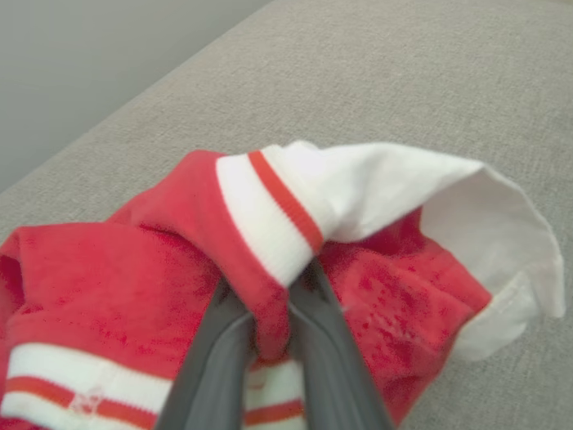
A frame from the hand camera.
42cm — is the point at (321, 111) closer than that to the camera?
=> yes
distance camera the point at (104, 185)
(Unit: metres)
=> It's 0.275m away.
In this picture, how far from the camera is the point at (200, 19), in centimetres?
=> Approximately 62.1cm.
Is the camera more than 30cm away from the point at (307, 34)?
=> yes
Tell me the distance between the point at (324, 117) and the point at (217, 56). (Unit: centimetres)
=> I get 17.2cm.
